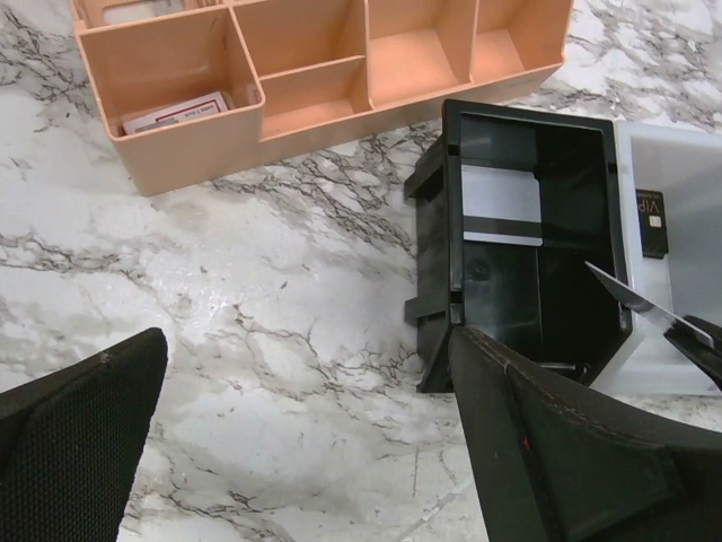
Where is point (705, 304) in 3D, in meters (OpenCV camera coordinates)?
(0.266, 0.026, 0.391)

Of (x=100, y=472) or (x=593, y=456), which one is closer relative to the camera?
(x=593, y=456)

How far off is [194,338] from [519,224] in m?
0.253

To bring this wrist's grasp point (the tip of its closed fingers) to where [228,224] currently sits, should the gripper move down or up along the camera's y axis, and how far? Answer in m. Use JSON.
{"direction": "up", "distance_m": 0.053}

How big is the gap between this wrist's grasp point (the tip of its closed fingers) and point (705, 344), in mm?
180

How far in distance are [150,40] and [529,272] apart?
0.304 meters

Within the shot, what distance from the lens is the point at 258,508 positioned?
0.306 meters

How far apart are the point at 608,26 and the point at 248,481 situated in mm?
484

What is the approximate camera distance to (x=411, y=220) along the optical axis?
370mm

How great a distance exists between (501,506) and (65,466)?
3.59 inches

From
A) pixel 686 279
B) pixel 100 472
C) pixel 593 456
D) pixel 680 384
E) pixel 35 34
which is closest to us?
pixel 593 456

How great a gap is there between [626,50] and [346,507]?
453 millimetres

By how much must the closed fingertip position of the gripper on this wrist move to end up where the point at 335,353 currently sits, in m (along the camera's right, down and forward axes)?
(-0.002, 0.037, 0.189)

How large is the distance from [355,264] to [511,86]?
0.183m

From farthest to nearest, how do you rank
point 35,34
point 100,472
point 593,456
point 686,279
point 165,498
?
point 686,279 > point 35,34 > point 165,498 > point 100,472 > point 593,456

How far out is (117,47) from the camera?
0.268 m

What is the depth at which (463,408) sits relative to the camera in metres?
0.140

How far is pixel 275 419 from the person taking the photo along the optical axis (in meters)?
0.319

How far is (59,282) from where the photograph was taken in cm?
30.1

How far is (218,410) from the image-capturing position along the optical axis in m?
0.311

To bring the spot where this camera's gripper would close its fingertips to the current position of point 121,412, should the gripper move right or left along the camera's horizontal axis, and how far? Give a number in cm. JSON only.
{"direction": "left", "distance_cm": 4.1}

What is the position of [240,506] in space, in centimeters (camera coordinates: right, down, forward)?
(-7.7, 15.0, 30.4)

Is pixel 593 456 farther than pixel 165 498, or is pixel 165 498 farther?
pixel 165 498

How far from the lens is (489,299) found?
37.3 cm

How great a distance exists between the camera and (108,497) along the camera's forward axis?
105 mm

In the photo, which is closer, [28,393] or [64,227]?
[28,393]

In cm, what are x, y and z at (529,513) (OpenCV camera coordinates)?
(3.2, 4.7, 9.5)
